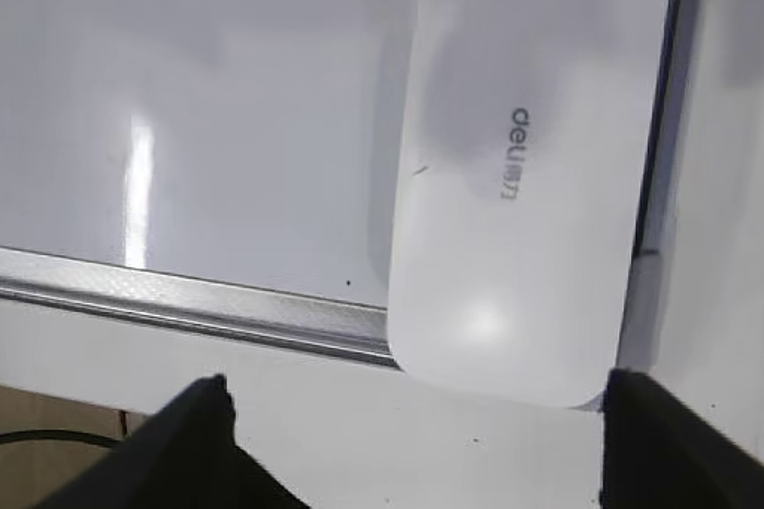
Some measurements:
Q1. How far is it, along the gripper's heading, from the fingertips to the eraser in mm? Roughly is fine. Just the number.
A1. 77

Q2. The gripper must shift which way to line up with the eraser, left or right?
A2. right

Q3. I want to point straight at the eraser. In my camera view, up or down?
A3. up

